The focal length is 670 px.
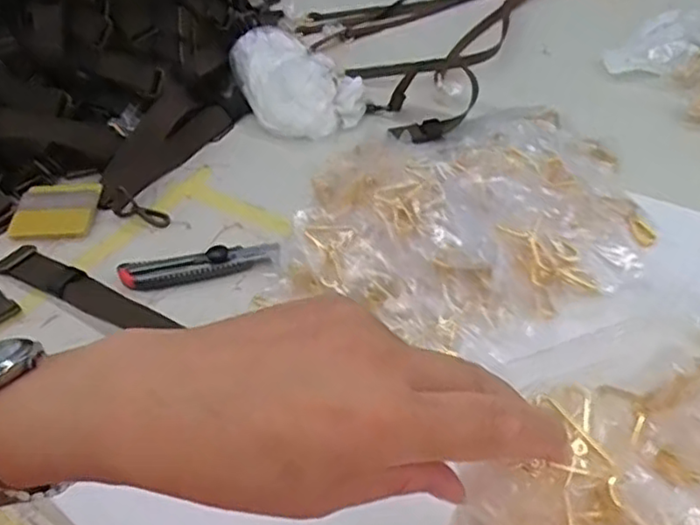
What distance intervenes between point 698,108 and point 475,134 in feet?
0.881

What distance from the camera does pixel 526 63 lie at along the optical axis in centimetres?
94.5

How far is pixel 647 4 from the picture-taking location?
40.83 inches

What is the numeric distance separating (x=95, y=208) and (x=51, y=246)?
0.062 m

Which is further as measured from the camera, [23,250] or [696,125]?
[696,125]

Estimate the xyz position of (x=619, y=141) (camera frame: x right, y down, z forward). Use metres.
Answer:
(0.329, -0.148, 0.823)

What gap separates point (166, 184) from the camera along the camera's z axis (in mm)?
789

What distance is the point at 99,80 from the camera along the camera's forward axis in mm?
836

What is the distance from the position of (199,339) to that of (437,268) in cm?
35.9

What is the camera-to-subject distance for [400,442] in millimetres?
234

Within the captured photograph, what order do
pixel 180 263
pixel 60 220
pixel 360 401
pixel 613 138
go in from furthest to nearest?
pixel 613 138, pixel 60 220, pixel 180 263, pixel 360 401

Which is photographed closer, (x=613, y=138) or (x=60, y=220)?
(x=60, y=220)

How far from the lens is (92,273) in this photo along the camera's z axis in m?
0.670

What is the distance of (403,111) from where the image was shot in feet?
2.882

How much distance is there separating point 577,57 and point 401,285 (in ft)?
1.730

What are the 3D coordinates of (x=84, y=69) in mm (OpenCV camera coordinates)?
(-323, -235, 821)

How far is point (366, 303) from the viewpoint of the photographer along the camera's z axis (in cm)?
58.9

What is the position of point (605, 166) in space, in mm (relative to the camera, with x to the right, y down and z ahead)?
(280, -105, 740)

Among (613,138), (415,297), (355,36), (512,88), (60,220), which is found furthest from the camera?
(355,36)

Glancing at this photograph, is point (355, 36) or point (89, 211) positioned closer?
point (89, 211)

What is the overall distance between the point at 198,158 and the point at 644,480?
2.182ft

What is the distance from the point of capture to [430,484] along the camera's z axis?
0.276m

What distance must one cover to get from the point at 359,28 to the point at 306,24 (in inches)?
3.41
